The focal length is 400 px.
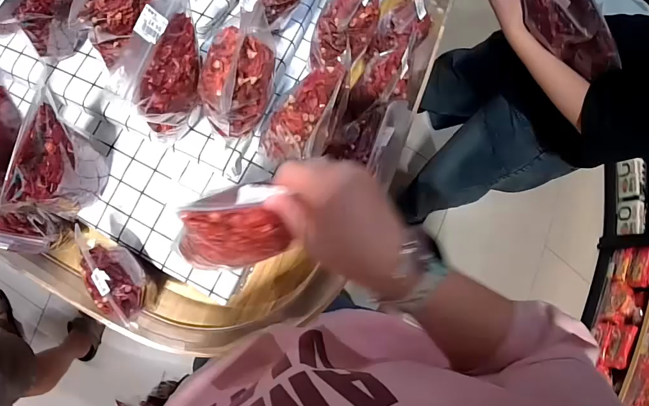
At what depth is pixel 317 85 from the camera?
0.446 metres

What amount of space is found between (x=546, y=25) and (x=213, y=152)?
20.96 inches

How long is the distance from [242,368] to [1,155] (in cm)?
39.2

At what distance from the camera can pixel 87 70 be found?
19.27 inches

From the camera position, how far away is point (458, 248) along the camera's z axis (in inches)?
66.55

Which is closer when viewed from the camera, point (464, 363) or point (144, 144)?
point (464, 363)

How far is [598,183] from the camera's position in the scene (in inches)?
72.49

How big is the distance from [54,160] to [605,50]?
0.755 metres

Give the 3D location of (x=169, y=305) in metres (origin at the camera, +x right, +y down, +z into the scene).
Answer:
(-0.252, 0.170, 0.602)

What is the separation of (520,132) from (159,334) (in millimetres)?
839

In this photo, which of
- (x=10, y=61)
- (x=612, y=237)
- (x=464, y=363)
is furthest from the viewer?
(x=612, y=237)

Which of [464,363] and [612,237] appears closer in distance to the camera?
[464,363]

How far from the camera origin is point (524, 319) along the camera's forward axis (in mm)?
293

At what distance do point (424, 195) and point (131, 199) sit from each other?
97.3cm

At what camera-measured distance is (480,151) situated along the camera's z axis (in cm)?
93.1

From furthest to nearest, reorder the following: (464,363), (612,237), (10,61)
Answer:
(612,237)
(10,61)
(464,363)

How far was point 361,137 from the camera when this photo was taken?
0.549 metres

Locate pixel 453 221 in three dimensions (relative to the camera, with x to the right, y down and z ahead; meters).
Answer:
(0.557, 0.073, 1.637)

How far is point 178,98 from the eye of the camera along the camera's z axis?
1.296 ft

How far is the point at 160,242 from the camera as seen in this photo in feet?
1.745

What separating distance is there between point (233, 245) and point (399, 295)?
0.143 metres

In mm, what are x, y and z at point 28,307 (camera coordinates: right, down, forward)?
(-1030, 367, 1068)

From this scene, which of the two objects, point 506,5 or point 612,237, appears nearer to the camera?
point 506,5
